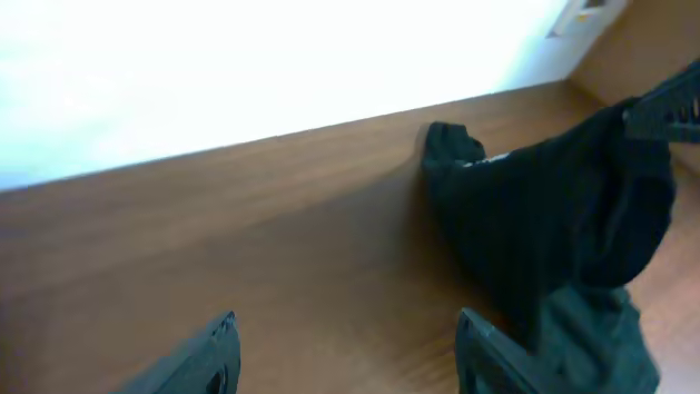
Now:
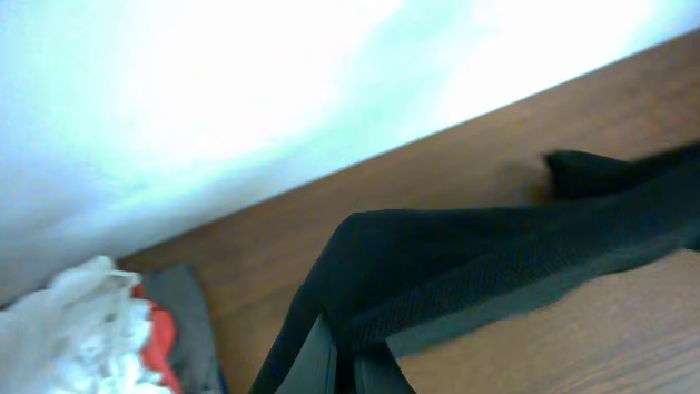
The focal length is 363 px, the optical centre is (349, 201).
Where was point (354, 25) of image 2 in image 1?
out of view
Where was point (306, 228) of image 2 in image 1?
[138, 210]
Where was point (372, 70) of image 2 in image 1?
[233, 41]
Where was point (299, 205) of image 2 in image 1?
[134, 185]
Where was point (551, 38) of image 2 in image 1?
[401, 62]
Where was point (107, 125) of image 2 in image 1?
out of view
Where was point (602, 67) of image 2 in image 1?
[440, 103]
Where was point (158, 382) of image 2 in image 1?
out of view
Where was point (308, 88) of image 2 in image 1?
[158, 40]
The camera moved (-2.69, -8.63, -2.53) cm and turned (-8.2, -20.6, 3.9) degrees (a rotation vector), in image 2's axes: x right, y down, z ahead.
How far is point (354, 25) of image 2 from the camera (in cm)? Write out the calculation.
Same point in image 1: out of view, so can't triangulate
Depth by eye ≈ 39.3 cm
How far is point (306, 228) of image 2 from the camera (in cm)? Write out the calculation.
Same point in image 1: (138, 210)
Lens distortion: small
Without the rotation = (138, 210) rotated by (8.2, 20.6, -3.9) degrees = (287, 168)
Parallax in y = 168 − 228 = -60 px
Pixels from centre = 168 − 201 = -33 px
Depth = (focal length × move down − pixels from centre × move ahead) / parallax = (363 × (-8.63) − (-33) × (-2.53)) / (-60) = (-3132.69 − 83.49) / (-60) = -3216.18 / (-60) = 53.6 cm
